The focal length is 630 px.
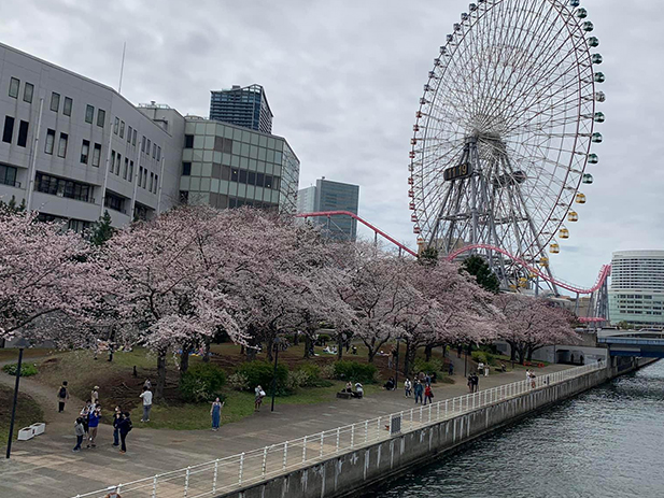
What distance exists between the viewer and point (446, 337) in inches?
2150

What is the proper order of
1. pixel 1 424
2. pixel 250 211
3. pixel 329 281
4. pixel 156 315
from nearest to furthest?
1. pixel 1 424
2. pixel 156 315
3. pixel 329 281
4. pixel 250 211

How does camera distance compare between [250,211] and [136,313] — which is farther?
[250,211]

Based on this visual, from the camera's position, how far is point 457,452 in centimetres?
3584

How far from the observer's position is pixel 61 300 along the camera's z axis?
2826cm

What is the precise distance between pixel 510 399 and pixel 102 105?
50457 mm

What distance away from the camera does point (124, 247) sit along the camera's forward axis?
116 feet

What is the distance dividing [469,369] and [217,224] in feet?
124

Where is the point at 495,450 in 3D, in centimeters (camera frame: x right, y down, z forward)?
(959, 1176, 3720)

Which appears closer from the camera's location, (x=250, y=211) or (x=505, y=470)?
(x=505, y=470)

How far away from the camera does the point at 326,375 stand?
47456mm

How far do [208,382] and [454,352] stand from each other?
48309 mm

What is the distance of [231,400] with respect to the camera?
34.9 m

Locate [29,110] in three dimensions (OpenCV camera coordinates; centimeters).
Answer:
(-2845, -1311, 6012)

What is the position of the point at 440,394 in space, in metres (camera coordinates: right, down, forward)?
(8.04, 10.69, 46.82)

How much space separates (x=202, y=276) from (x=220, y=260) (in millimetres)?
1599

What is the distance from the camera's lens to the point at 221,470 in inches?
862

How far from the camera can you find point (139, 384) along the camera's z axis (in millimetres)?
36081

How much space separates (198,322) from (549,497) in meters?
17.8

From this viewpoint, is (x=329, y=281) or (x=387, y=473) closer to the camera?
(x=387, y=473)

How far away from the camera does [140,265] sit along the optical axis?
3129cm

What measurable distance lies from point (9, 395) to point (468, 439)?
24.7 m

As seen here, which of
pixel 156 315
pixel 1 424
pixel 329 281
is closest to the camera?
pixel 1 424
